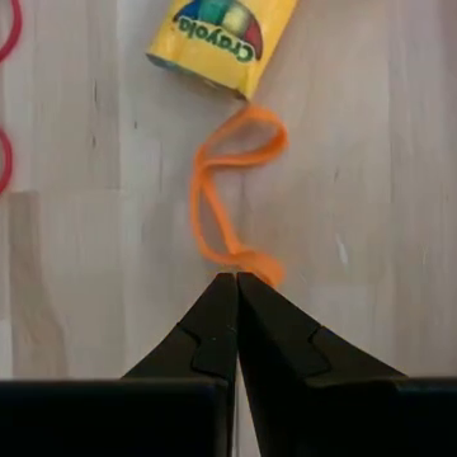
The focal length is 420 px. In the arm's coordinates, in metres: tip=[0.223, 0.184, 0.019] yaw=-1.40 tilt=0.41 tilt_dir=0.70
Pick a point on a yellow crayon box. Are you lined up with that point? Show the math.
Yellow crayon box: pixel (218, 37)
Spot straight below the gripper: (254, 281)
Offset right in the picture ≈ -0.008 m
Offset up in the picture ≈ 0.072 m
Picture right, in the arm's axes = (cos(yaw), sin(yaw)) = (cos(-1.40), sin(-1.40)) = (0.170, -0.985)
Picture up, in the arm's axes = (-sin(yaw), cos(yaw)) = (0.985, 0.170)
Move = offset right * picture right + offset up * picture up = -0.008 * (0.170, -0.985) + 0.072 * (0.985, 0.170) = (0.070, 0.020) m
New position = tip + move = (0.223, 0.184) + (0.070, 0.020) = (0.293, 0.204) m
Length of the move = sqrt(0.070^2 + 0.020^2) = 0.073 m
Lined up (within 0.02 m)? 0.073 >= 0.02, so no
